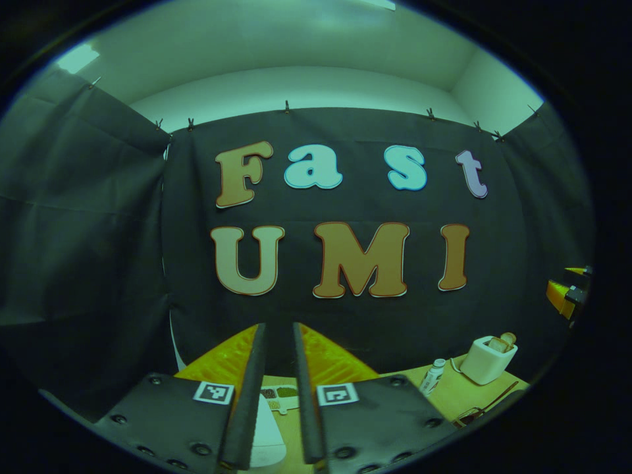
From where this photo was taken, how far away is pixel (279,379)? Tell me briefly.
Close to 64.1 centimeters.

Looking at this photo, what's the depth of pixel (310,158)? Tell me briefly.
It's 82.6 centimeters away.

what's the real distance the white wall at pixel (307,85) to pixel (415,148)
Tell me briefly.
Estimated: 82.8 centimeters.

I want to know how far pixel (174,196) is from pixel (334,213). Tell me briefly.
Approximately 78.3 centimeters.

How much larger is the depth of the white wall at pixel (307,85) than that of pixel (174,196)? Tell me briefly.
Around 14.9 centimeters deeper.

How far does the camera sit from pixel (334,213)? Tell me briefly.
Looks like 77.4 centimeters.

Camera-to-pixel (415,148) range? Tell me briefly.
Somewhere near 80.0 centimeters.

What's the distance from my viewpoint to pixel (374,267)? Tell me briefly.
Roughly 73.2 centimeters.

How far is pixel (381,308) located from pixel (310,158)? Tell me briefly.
Around 72.4 centimeters.

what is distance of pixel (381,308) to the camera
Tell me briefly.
Somewhere near 71.7 centimeters.

